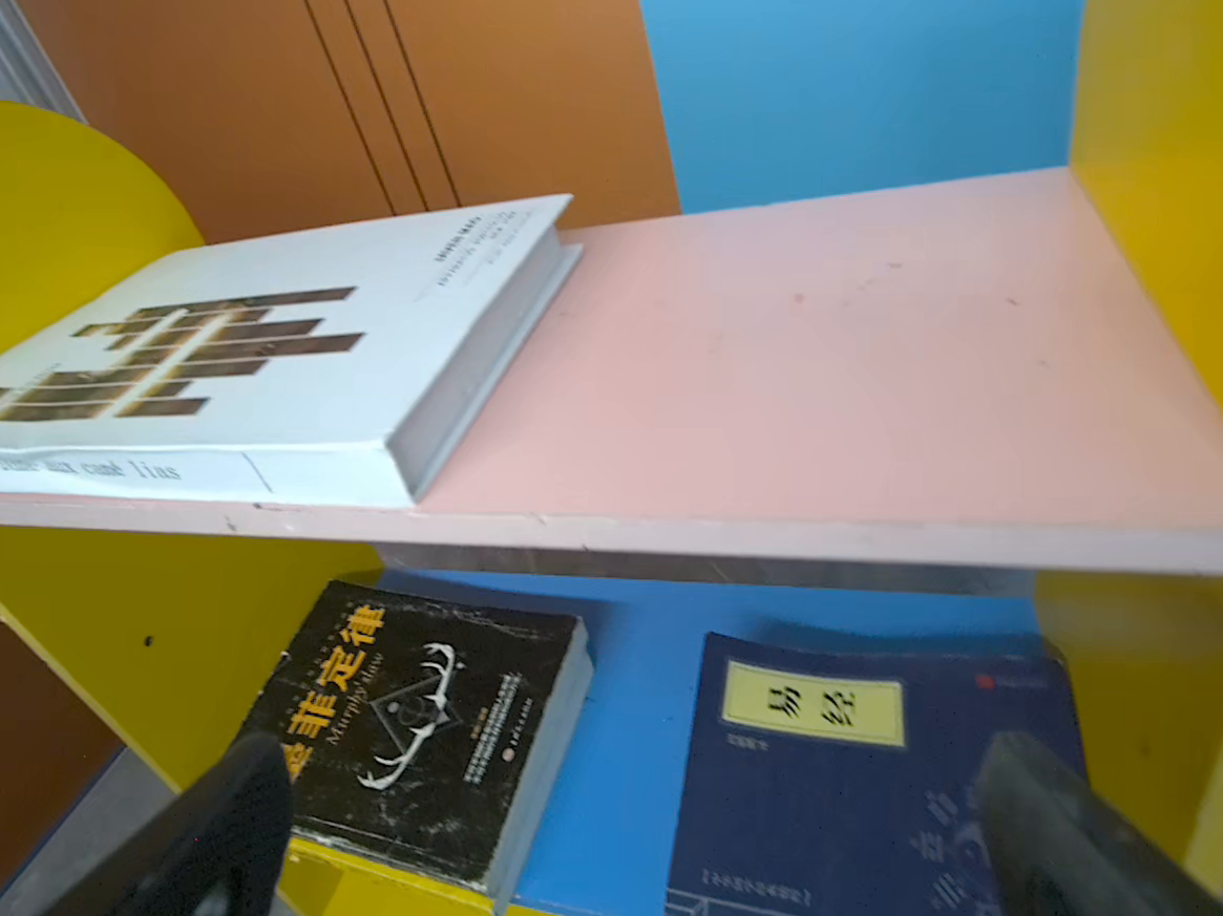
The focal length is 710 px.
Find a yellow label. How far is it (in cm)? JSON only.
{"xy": [792, 703], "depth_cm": 38.3}
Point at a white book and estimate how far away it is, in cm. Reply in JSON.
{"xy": [280, 370], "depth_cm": 26.1}
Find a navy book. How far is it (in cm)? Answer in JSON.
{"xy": [826, 860], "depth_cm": 33.3}
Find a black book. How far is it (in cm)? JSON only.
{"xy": [420, 698], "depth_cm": 44.7}
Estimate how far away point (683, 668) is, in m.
0.457
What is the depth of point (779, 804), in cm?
35.4
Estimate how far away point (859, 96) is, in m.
0.483
